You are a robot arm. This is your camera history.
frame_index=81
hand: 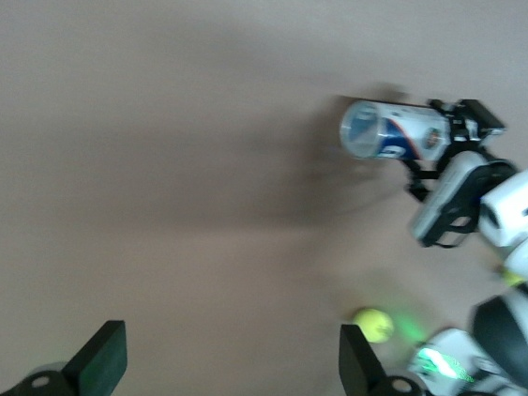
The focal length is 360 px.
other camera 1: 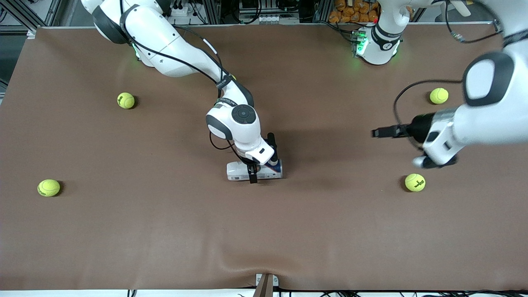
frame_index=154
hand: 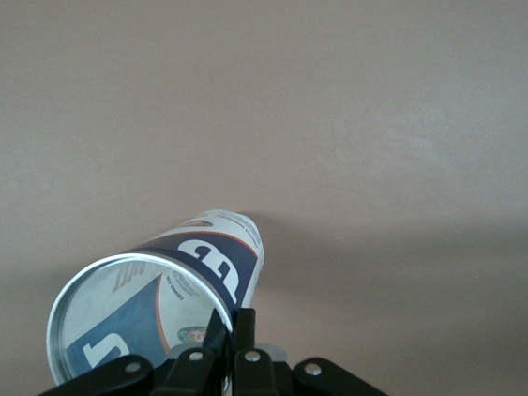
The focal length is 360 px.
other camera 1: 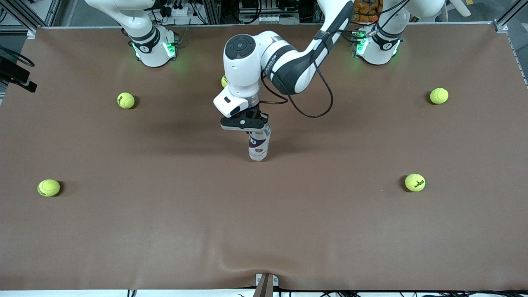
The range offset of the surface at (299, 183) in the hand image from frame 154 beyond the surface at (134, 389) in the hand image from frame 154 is two hundred sixty millimetres.
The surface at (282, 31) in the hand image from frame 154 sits three hundred sixty-six millimetres from the camera.
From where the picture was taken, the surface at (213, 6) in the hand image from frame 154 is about three hundred sixty-five millimetres away.
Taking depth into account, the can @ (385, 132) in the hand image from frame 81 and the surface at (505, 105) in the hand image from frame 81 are three hundred fifty-five millimetres apart.
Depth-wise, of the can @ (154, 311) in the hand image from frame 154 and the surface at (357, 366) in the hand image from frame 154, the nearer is the can @ (154, 311) in the hand image from frame 154.
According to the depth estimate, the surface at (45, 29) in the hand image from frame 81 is three hundred twenty-nine millimetres from the camera.
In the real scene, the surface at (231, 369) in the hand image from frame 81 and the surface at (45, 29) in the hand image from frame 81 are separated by six hundred fifteen millimetres, point to point.
